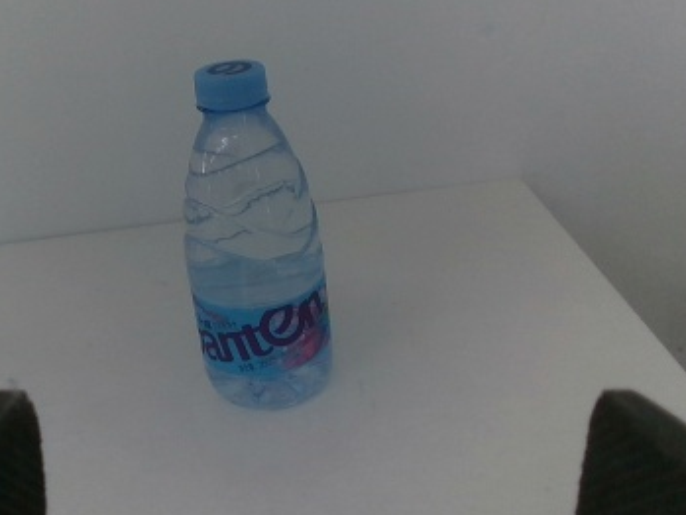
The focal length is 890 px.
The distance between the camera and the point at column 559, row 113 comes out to 25.7 inches.
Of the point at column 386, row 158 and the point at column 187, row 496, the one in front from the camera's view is the point at column 187, row 496.
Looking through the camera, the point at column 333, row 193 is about 26.0 inches away.
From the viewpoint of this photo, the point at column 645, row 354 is 18.4 inches away.
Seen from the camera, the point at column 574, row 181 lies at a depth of 26.8 inches.
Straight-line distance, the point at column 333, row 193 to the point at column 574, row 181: 7.1 inches.
